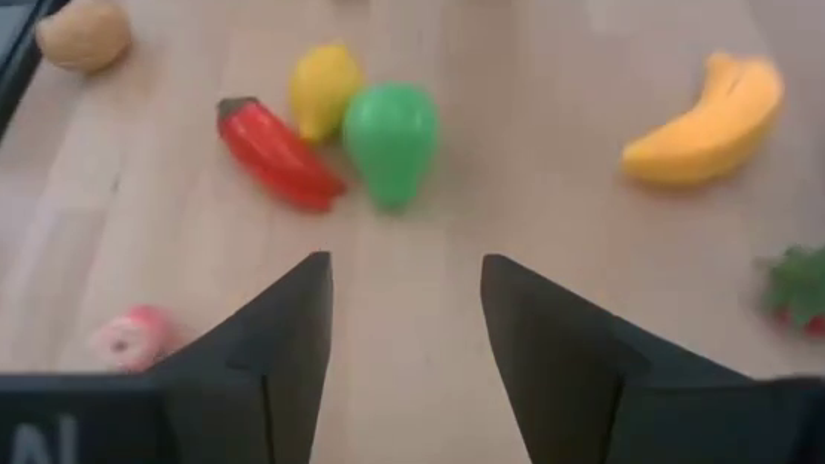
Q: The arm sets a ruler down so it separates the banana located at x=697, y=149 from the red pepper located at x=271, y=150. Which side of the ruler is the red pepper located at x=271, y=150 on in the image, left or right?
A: Left
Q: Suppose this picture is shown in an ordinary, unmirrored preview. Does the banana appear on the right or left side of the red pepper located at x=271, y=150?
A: Right
